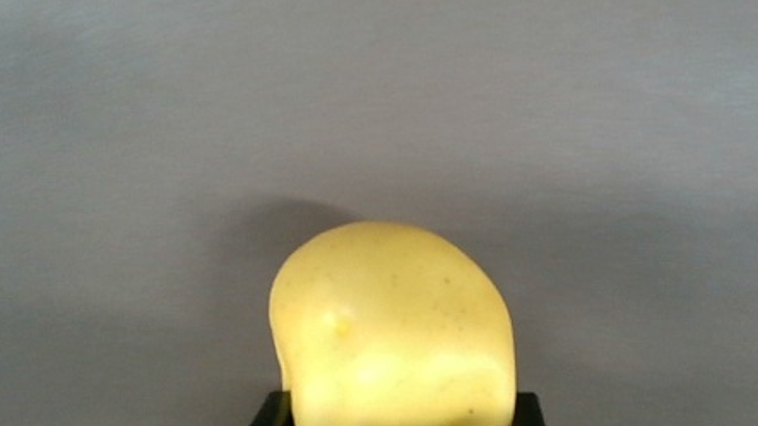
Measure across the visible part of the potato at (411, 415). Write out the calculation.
Real size ≈ 4.5 cm
Opposite edges: (293, 415), (512, 415)
Size in the image = 512 − 293 = 219 px
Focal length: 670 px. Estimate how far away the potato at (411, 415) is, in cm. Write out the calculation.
Distance from the camera = focal length × real size ÷ size in the image = 670 × 4.5 ÷ 219 = 13.8 cm
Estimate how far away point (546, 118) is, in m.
0.183
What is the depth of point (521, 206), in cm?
18.5
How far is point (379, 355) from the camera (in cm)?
13.0
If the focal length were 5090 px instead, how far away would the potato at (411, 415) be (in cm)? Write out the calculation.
Distance from the camera = focal length × real size ÷ size in the image = 5090 × 4.5 ÷ 219 = 104.6 cm
